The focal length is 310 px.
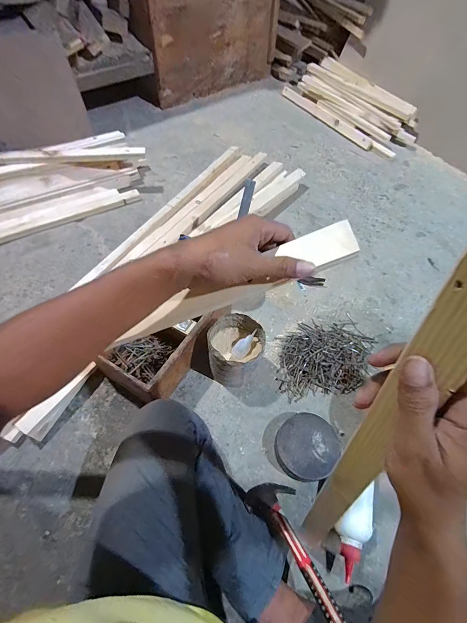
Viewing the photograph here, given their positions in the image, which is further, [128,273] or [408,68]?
[408,68]

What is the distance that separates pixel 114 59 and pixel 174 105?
30.8 cm

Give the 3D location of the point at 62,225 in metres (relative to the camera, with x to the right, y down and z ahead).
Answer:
(-0.570, -0.284, 1.045)

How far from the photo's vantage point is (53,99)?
132.6cm

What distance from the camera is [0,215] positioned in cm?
102.6

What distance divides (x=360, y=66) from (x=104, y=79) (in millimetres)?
1282

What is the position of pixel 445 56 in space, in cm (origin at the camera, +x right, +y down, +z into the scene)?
(94.6, -112.7, 141.5)

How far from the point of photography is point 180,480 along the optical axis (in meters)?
0.517

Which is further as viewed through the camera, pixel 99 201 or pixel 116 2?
pixel 116 2

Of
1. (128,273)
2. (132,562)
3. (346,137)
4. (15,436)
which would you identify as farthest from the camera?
(346,137)

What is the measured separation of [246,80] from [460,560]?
212.4 cm

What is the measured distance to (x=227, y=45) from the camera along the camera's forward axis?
5.182ft

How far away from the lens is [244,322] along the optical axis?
72.6cm

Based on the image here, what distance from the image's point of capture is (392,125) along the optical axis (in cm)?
147.7

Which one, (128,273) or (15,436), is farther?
(15,436)

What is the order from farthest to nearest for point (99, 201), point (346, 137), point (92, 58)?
point (346, 137)
point (92, 58)
point (99, 201)

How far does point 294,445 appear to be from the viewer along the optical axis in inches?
25.05

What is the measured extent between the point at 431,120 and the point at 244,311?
143.8 cm

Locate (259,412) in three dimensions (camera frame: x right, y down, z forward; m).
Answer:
(0.063, 0.243, 0.721)

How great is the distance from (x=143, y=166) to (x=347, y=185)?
83.1cm

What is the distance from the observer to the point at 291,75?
6.024 feet

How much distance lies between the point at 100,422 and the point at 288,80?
2.060 metres

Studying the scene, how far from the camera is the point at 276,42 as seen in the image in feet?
5.844
